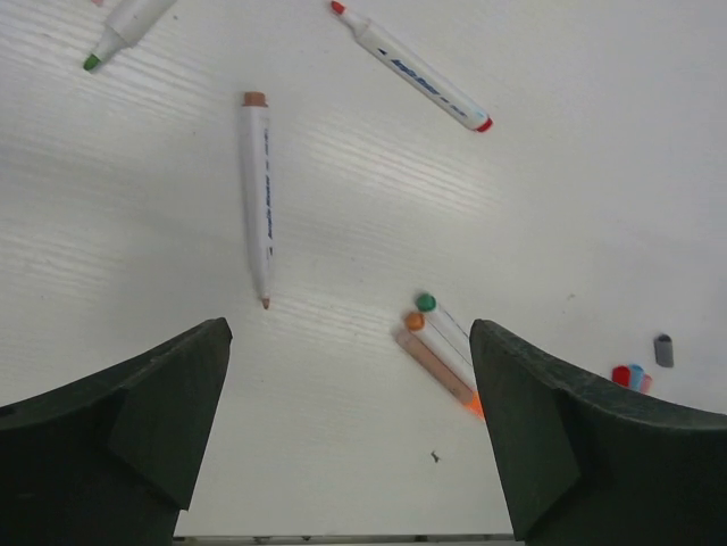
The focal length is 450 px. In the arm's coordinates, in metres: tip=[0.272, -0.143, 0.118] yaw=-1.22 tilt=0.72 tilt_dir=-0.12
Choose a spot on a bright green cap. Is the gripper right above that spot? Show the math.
Bright green cap: pixel (425, 302)
Where the gripper would land: (283, 261)
Error right in the image ≈ 0.088 m
Error up in the image ≈ -0.034 m
Image right, in the arm's axes = (cos(yaw), sin(yaw)) = (cos(-1.22), sin(-1.22)) = (0.344, -0.939)
Image up, in the arm's axes = (-sin(yaw), cos(yaw)) = (0.939, 0.344)
Move = error right × image right + error up × image up = 0.088 × (0.344, -0.939) + (-0.034) × (0.939, 0.344) = (-0.002, -0.094) m
Goal = tip + move = (0.272, -0.143) + (-0.002, -0.094) = (0.270, -0.237) m
Length of the move = √((-0.002)² + (-0.094)²) = 0.094 m
Lined up (within 0.02 m)? 0.094 ≥ 0.02, so no
